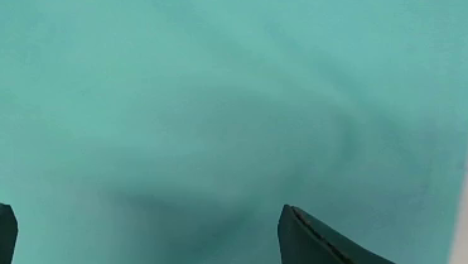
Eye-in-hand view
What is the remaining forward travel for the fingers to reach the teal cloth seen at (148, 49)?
~10.1 cm
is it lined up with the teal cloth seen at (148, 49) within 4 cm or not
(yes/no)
yes
